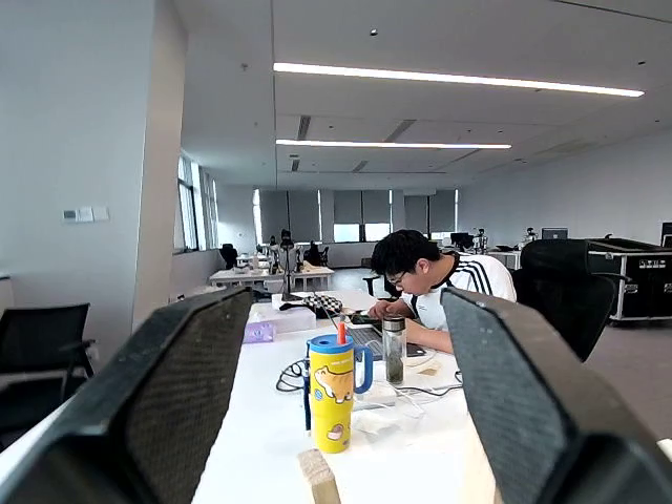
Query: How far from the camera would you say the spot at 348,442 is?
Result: about 59.8 centimeters
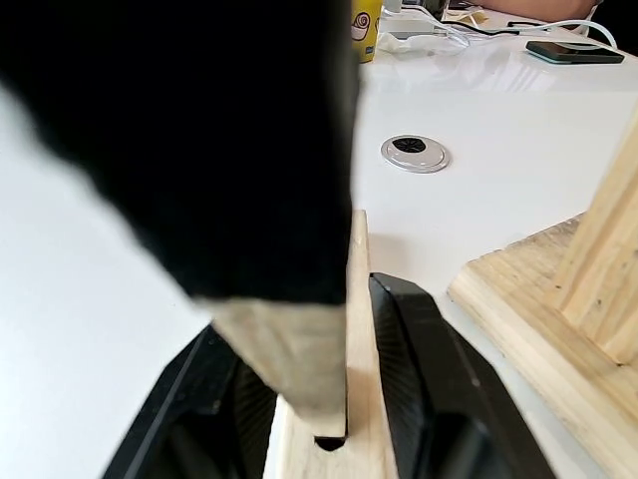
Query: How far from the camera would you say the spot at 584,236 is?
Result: about 10.5 centimeters
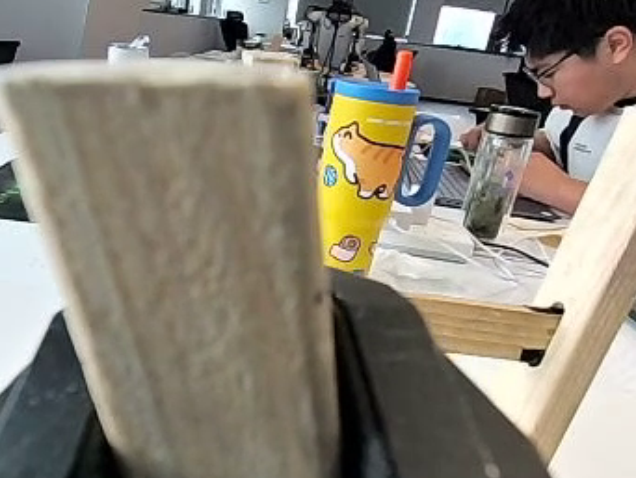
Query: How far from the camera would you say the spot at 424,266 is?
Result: about 68.6 centimeters
